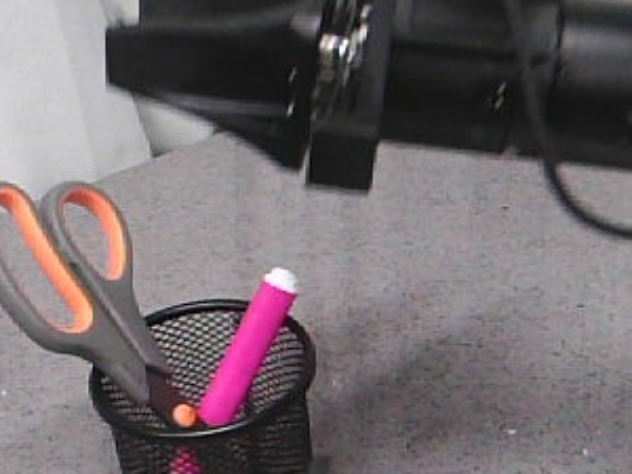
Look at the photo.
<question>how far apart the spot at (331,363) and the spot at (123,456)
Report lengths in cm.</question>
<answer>17.6 centimeters</answer>
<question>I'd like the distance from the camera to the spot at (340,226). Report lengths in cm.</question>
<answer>68.2 centimeters</answer>
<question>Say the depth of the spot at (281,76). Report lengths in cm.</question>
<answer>31.4 centimeters</answer>
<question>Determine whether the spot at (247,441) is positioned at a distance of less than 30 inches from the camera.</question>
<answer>Yep</answer>
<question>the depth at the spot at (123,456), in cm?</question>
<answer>40.1 centimeters</answer>
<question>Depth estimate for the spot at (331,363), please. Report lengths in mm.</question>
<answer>555 millimeters</answer>
